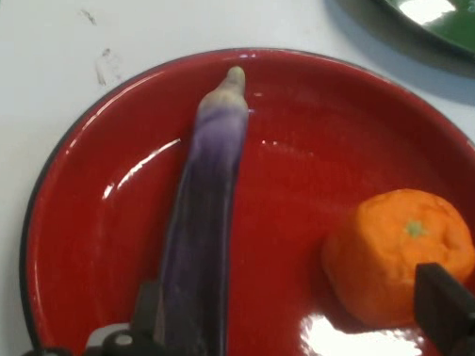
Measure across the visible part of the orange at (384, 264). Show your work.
True span ≈ 7.1 cm
Edge pixels: (340, 303), (453, 206)
Span in the image = √((453 - 340)² + (303 - 206)²) = 149 px
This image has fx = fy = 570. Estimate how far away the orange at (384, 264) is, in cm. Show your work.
Depth = focal length · true span / span in the image = 570 · 7.1 / 149 = 27.2 cm
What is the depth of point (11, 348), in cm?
27.7
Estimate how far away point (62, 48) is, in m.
0.379
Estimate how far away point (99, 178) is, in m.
0.314
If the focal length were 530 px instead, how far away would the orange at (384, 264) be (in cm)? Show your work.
Depth = focal length · true span / span in the image = 530 · 7.1 / 149 = 25.3 cm
